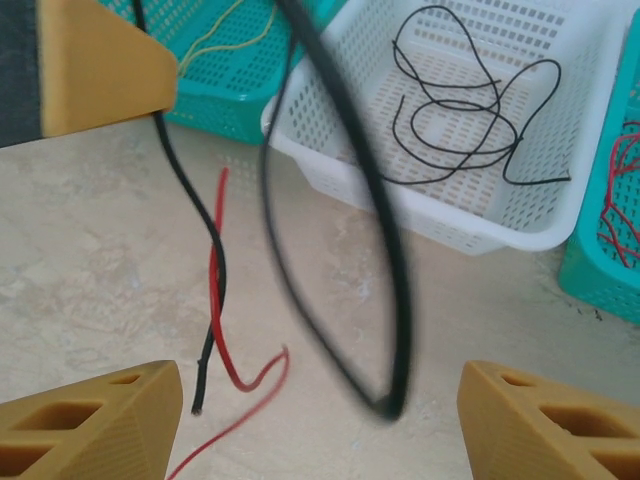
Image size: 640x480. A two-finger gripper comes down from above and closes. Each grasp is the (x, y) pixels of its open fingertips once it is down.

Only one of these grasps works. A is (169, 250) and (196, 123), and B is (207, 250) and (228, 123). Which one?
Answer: A

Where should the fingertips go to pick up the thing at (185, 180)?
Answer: [[139, 123], [202, 190]]

